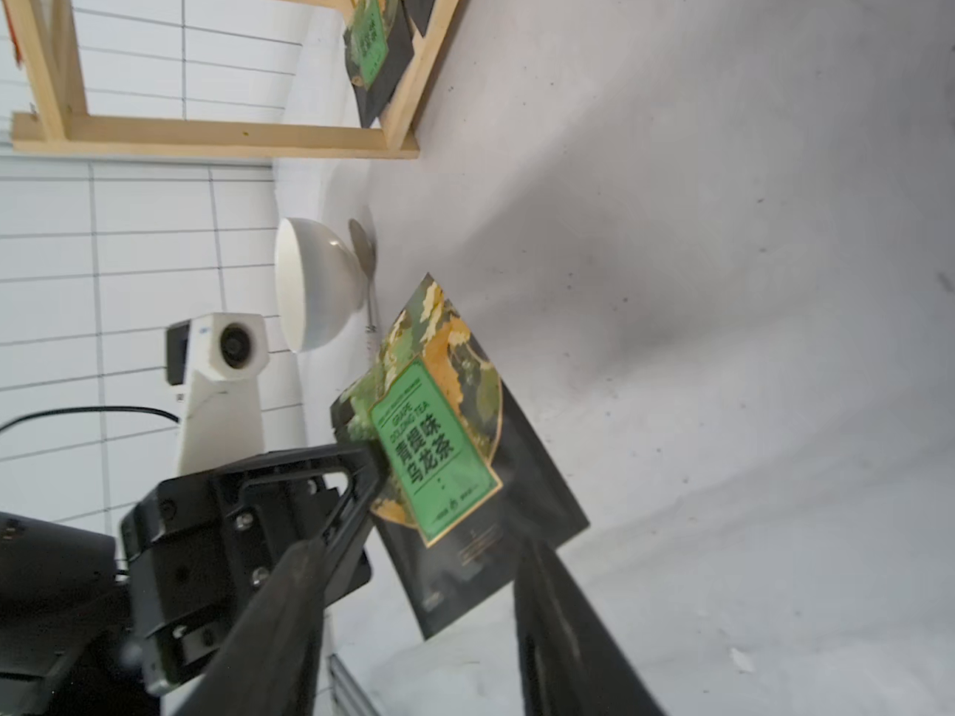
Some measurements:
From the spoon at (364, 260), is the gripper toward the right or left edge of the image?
Right.
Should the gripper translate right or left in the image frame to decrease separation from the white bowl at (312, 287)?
Left.
